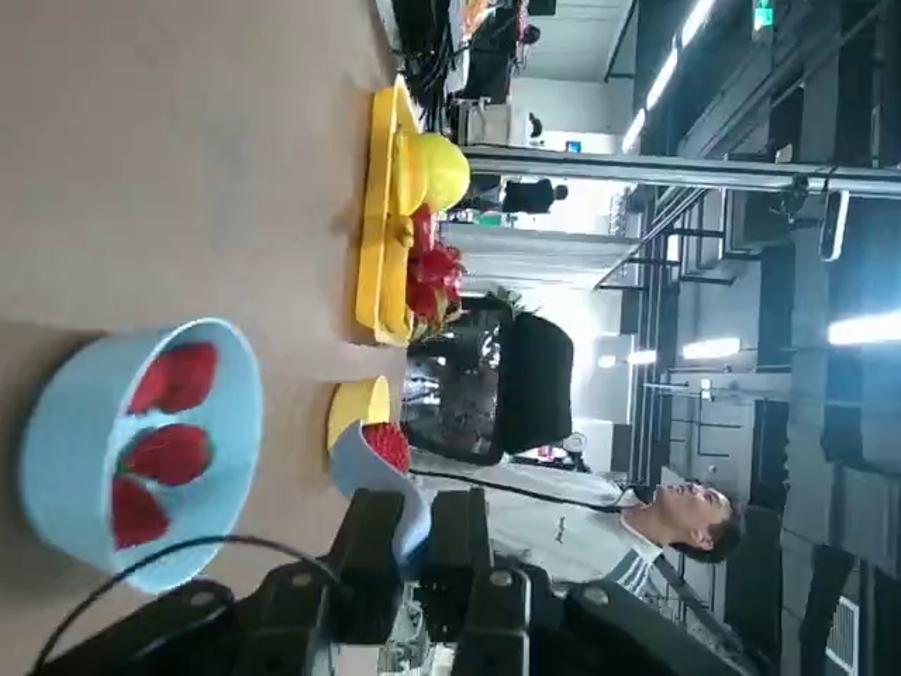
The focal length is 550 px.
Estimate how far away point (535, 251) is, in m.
6.511
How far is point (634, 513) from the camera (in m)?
1.372
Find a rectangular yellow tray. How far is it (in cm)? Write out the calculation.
Location: (389, 259)
Edge pixels: (382, 341), (392, 85)
Apparent size = sqrt((392 - 382)^2 + (341 - 85)^2) = 256 px
Physical size: about 31.0 cm
Distance = focal length * physical size / apparent size = 550 * 31.0 / 256 = 66.6 cm
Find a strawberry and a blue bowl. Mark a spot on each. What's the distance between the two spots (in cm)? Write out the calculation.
Strawberry: pixel (138, 517), depth: about 23.2 cm
Blue bowl: pixel (79, 430), depth: about 19.1 cm
Difference in the image plane: about 4.4 cm
Depth difference = 23.2 - 19.1 = 4.1 cm
Straight-line distance = sqrt(difference in the image plane^2 + depth difference^2) = sqrt(4.4^2 + 4.1^2) = 6.0 cm
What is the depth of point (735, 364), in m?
5.956
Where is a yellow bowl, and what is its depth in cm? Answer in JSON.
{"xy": [363, 400], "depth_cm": 57.5}
